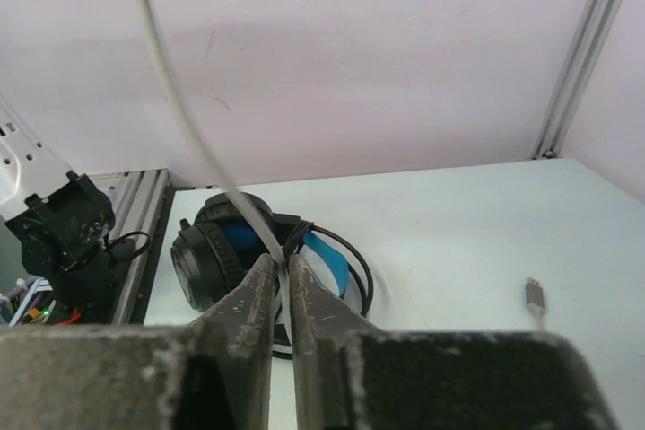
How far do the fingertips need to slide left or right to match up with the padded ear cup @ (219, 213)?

6.9 centimeters left.

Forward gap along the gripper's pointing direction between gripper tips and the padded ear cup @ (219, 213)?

19.4 centimeters.

